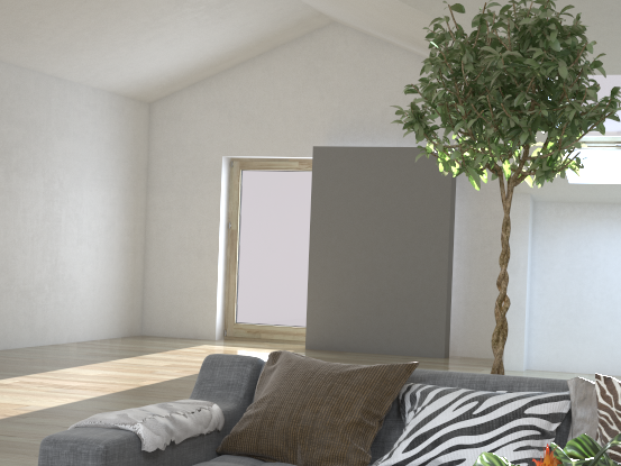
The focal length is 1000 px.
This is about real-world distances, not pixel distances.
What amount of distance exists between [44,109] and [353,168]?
10.4ft

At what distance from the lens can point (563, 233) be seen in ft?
31.0

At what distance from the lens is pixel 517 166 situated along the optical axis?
12.0ft

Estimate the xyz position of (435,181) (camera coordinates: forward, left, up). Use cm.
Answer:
(1058, -132, 55)

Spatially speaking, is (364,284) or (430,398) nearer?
(430,398)

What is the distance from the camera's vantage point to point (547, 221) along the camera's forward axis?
9531 millimetres

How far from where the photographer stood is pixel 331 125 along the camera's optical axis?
11433 millimetres

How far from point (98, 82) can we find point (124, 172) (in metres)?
1.13

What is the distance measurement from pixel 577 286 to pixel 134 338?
5248mm

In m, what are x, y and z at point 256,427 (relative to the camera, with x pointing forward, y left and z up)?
(3.10, 0.16, -0.60)

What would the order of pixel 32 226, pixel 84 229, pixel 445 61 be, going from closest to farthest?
pixel 445 61
pixel 32 226
pixel 84 229

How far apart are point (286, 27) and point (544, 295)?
165 inches

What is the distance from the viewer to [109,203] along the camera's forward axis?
11.7 m

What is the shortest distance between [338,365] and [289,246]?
8.69 meters

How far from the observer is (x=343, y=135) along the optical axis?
11371 mm

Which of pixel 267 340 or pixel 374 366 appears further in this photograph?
pixel 267 340

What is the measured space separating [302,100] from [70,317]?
3470 millimetres

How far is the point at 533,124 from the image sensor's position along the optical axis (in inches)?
127

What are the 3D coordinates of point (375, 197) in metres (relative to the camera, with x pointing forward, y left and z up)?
(10.85, -0.71, 0.39)

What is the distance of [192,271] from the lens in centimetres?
1209

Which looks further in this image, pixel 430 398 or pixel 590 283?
pixel 590 283

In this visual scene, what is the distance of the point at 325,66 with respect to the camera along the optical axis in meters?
11.5

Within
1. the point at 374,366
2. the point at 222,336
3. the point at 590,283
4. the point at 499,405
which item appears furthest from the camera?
the point at 222,336
